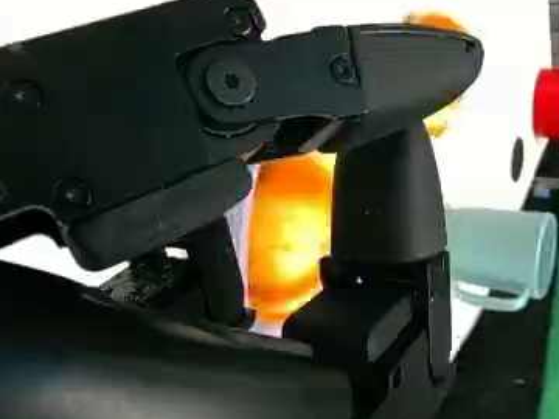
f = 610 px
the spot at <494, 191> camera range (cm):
67.8
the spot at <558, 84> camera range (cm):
74.4
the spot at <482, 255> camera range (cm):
51.7
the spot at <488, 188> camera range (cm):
65.4
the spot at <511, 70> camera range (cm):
67.5
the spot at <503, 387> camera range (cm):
88.0
